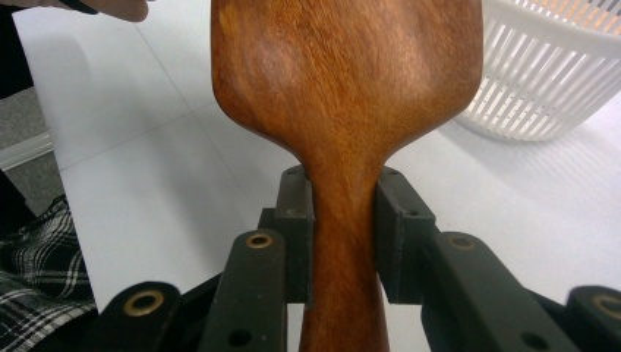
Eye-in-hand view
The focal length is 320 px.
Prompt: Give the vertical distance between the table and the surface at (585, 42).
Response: 0.090 m

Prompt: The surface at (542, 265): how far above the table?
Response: 0.000 m

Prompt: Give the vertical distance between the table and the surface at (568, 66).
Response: 0.074 m

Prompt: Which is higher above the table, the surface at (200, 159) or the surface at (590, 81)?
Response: The surface at (590, 81)

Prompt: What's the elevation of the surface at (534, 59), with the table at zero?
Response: 0.072 m

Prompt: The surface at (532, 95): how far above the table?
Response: 0.047 m

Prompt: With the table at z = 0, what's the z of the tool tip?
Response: 0.099 m

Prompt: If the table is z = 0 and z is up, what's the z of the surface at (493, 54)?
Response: 0.063 m

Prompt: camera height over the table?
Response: 0.198 m

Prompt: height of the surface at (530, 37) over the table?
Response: 0.083 m

